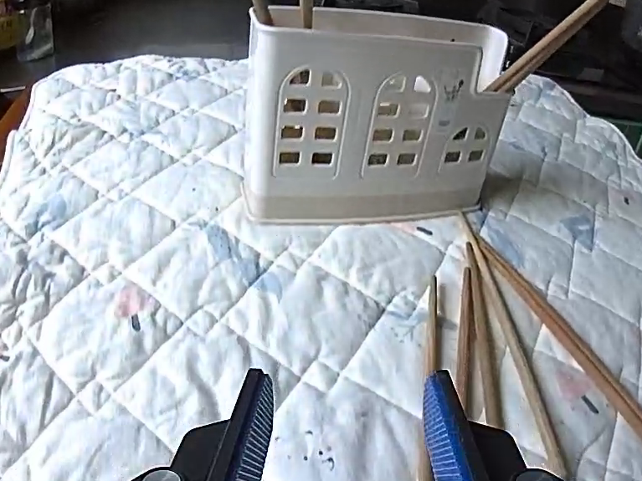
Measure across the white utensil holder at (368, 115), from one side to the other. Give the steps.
True span: about 15.6 cm
Edges: (372, 220), (382, 12)
Apparent span = sqrt((382 - 372)^2 + (220 - 12)^2) = 208 px
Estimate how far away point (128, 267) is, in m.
0.316
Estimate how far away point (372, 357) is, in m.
0.287
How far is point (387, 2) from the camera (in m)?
0.904
